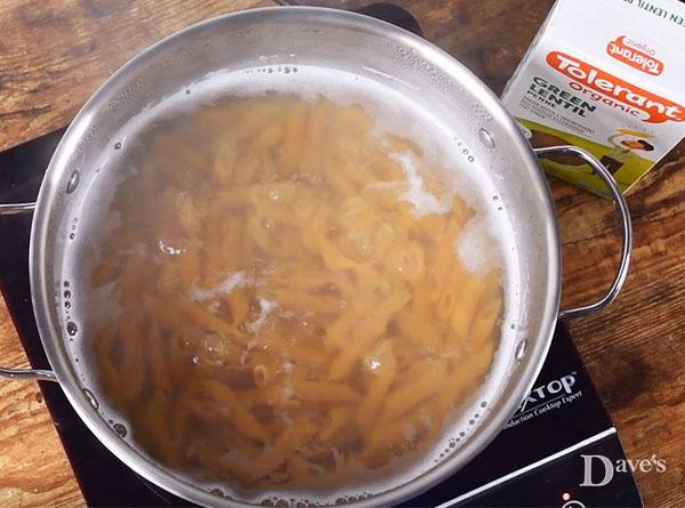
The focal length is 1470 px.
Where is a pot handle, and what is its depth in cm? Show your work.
Position in the image: (625, 223)
Edge pixels: (583, 150), (611, 300)
Apparent size = √((611 − 583)² + (300 − 150)²) = 153 px
Real size ≈ 7.5 cm
Depth = focal length × real size ÷ apparent size = 1470 × 7.5 ÷ 153 = 72.1 cm
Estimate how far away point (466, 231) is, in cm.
75.4
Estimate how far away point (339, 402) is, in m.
0.728
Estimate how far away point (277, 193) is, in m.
0.747
